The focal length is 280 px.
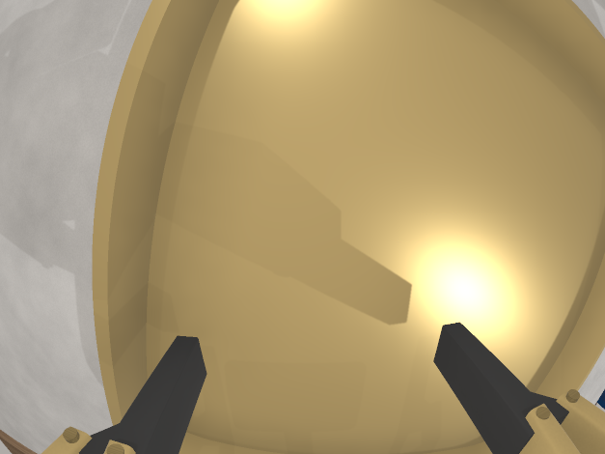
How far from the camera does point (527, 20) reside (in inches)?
3.31

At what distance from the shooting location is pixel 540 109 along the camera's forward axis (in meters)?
0.10

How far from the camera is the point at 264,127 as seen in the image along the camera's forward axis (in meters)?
0.10

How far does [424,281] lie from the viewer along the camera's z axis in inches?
4.43

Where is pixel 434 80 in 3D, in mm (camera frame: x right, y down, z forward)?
(54, -59, 94)

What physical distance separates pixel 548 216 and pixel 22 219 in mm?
288

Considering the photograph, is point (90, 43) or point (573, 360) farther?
point (573, 360)

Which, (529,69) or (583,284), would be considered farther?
(583,284)

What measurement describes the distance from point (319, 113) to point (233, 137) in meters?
0.03

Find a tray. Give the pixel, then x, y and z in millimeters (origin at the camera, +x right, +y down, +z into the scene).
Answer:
[353, 213], at (19, -5, 104)

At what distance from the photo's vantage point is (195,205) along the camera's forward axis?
0.329 feet

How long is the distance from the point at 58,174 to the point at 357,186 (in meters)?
0.14

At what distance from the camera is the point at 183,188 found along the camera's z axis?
99 millimetres

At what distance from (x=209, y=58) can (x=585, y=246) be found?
0.781ft

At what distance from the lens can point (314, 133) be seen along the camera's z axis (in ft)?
0.32

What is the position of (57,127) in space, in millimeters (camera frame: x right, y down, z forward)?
(-116, -48, 90)

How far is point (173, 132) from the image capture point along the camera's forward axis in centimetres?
9.4

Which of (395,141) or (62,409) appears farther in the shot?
(62,409)
